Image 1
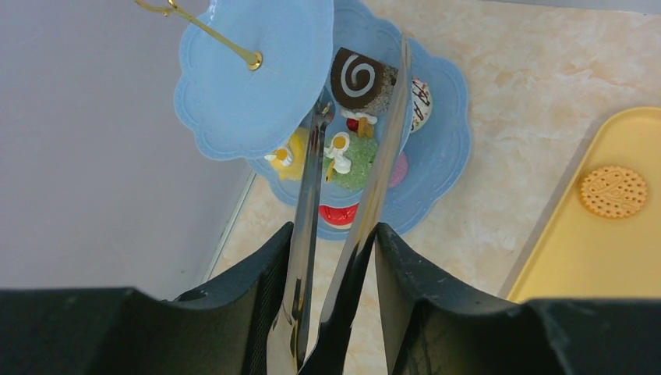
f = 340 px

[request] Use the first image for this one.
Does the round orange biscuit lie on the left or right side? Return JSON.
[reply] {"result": "right"}
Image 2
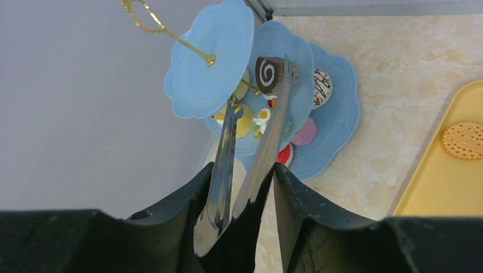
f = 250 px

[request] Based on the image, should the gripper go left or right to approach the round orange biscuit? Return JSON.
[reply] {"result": "right"}
